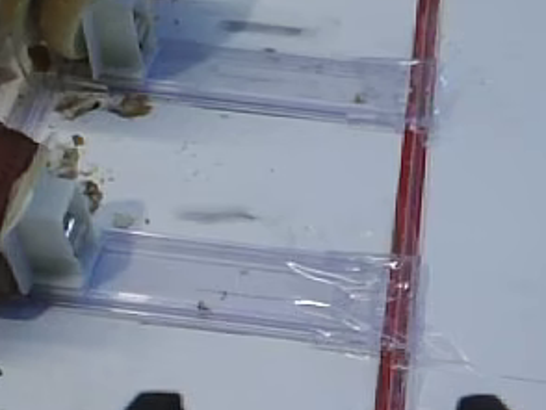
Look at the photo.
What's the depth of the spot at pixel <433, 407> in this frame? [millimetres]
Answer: 286
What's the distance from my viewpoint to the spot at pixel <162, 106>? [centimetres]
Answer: 36.7
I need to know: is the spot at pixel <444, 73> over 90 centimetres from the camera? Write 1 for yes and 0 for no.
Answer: 0
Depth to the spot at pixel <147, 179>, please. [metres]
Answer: 0.344
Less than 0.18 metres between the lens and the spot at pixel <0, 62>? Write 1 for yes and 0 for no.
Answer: 0
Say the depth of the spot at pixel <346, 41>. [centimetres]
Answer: 39.0
